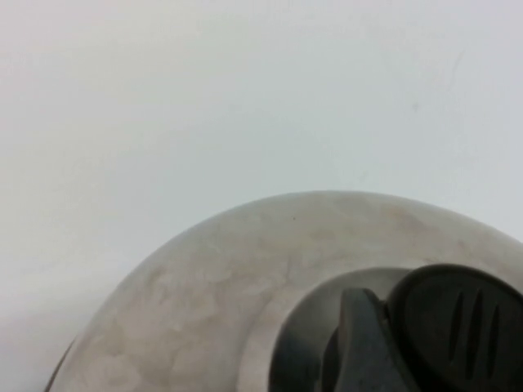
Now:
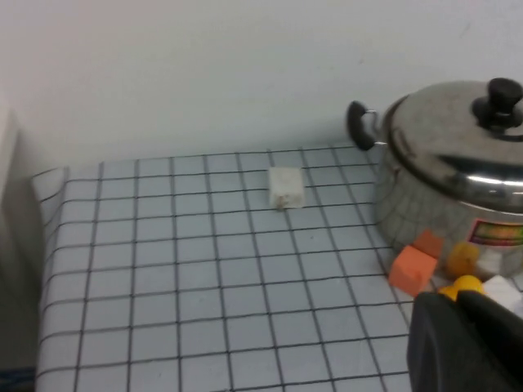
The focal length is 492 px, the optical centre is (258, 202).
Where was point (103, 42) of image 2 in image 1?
out of view
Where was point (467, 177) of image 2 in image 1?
out of view
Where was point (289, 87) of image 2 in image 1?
[36, 328]
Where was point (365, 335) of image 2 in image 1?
out of view
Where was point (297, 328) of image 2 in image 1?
out of view
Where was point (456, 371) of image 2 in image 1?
on the gripper
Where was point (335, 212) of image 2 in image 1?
out of view
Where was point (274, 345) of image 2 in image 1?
out of view
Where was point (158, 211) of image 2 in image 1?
out of view
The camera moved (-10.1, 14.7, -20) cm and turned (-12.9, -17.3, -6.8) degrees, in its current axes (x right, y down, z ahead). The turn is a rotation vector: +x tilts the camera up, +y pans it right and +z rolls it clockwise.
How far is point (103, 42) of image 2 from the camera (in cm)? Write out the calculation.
Match in image 1: out of view, so can't triangulate
Depth ≈ 58.4 cm
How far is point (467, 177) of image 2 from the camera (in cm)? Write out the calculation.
Match in image 1: out of view, so can't triangulate
Depth ≈ 48.4 cm
